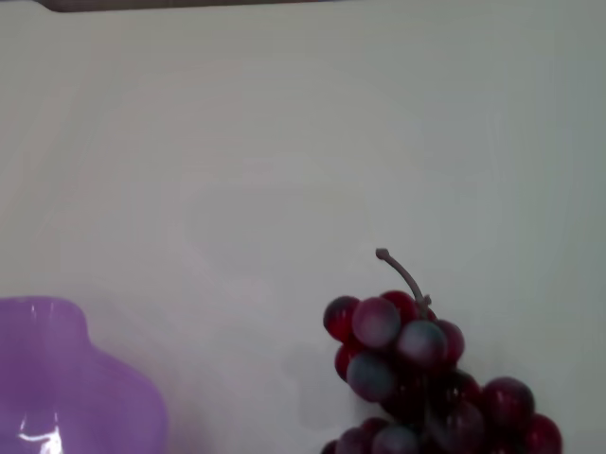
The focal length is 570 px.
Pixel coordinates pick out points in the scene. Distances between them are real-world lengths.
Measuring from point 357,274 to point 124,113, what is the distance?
0.757 ft

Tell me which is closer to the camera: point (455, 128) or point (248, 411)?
point (248, 411)

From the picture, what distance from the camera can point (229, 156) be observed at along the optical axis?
38.9 cm

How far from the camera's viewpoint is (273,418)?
0.931ft

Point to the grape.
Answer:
[417, 363]

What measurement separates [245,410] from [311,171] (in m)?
0.155

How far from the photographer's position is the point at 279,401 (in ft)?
0.946

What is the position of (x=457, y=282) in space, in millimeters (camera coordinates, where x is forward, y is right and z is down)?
(310, 80, 29)

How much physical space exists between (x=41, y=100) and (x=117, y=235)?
170mm

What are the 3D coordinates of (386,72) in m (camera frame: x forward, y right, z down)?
(0.418, 0.056, -0.113)

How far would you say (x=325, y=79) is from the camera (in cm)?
42.4

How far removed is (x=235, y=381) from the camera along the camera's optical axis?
0.298 metres

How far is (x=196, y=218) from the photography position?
360 millimetres

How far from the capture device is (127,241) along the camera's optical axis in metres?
0.358

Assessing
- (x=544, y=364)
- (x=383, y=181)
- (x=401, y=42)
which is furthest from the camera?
(x=401, y=42)

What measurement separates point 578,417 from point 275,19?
37.2 cm

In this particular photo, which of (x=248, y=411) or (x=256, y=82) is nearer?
(x=248, y=411)

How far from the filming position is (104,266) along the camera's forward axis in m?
0.351
